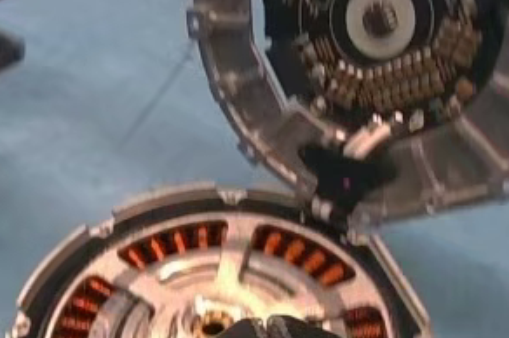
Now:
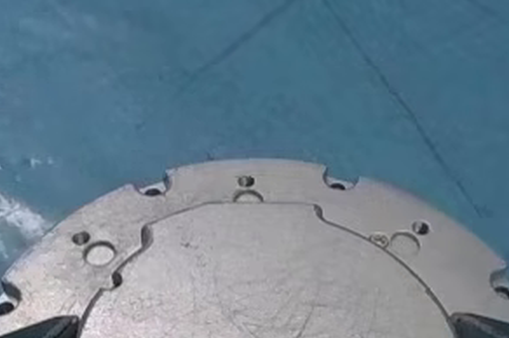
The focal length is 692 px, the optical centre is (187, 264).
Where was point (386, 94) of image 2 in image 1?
hidden
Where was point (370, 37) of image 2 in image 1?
hidden
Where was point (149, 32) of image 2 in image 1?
[80, 123]
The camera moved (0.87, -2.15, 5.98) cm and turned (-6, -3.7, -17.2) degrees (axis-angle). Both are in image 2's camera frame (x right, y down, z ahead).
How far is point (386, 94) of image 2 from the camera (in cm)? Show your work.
Same point in image 1: hidden, so can't triangulate
Depth ≈ 18.8 cm
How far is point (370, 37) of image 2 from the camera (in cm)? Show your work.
Same point in image 1: hidden, so can't triangulate
Depth ≈ 20.2 cm
